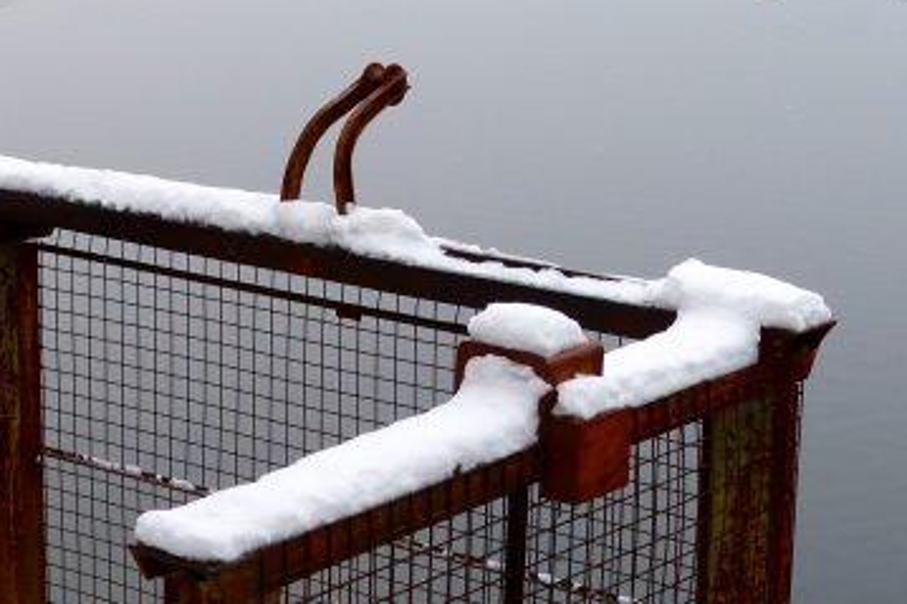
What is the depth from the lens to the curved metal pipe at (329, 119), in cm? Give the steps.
Edges: (380, 63), (280, 199)
True size parallel to the image plane: about 31.0 cm
Size in pixels = sqrt((380 - 280)^2 + (199 - 63)^2) = 169 px
Focal length: about 2110 px
Depth = focal length * true size / size in pixels = 2110 * 31.0 / 169 = 387.0 cm
